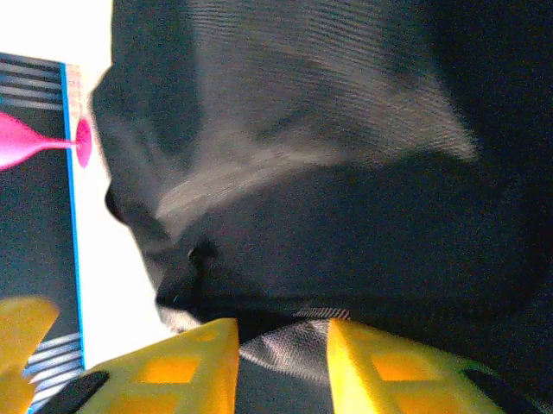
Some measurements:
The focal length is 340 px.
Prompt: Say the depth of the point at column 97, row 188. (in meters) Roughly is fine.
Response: 0.48m

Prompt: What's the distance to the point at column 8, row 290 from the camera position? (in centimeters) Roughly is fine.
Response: 58cm

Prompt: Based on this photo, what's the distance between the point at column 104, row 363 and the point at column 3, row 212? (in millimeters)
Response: 658mm

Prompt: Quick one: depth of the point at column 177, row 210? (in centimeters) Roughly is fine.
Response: 15cm

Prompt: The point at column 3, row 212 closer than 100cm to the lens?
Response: Yes

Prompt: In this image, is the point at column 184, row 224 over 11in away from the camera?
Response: No

